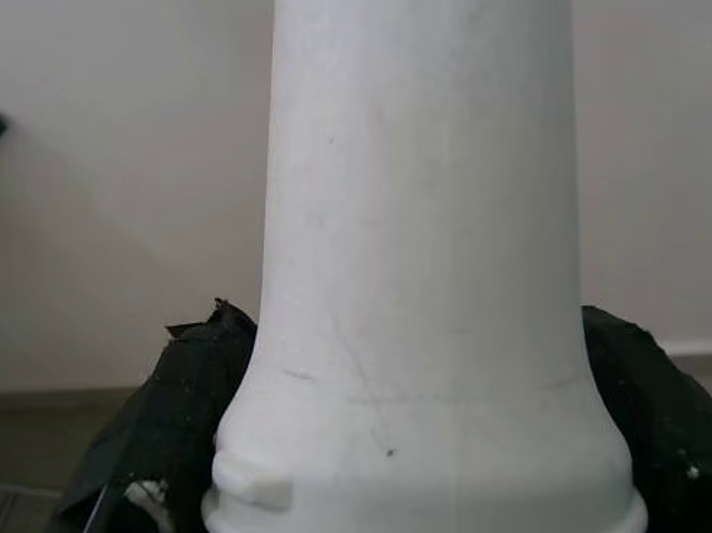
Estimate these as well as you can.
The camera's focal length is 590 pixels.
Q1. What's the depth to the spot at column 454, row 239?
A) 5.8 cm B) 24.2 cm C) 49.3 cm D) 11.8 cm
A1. A)

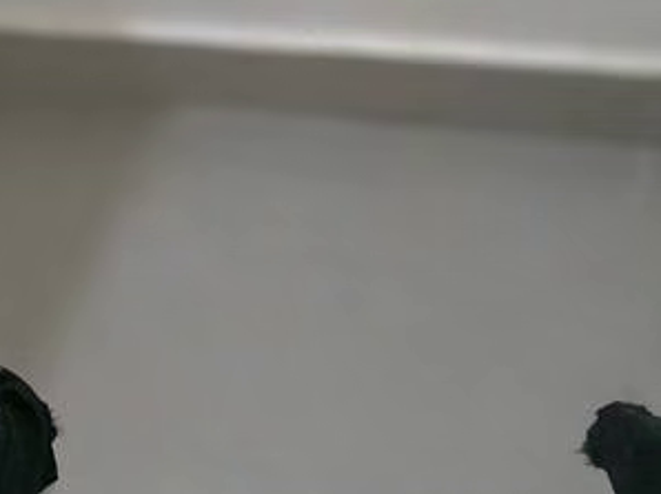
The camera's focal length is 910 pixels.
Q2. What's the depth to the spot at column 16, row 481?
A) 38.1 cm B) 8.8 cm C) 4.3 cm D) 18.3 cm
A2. B)

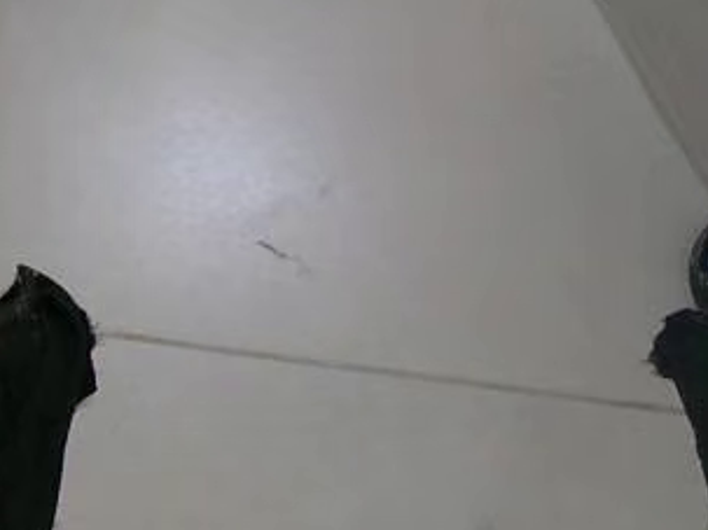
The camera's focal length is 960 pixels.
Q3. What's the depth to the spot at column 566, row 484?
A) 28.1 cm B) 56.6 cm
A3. B)

